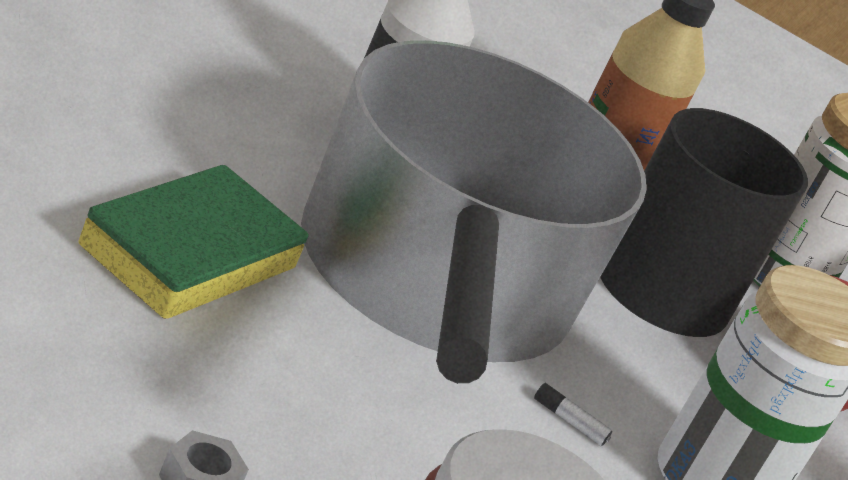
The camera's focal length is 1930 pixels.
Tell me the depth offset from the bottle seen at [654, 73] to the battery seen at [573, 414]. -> -16.8 cm
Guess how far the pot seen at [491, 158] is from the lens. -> 114.2 cm
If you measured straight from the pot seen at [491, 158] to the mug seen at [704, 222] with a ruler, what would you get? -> 13.6 cm
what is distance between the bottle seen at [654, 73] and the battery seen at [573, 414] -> 26.3 cm
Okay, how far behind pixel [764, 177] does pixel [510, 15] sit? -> 24.5 cm
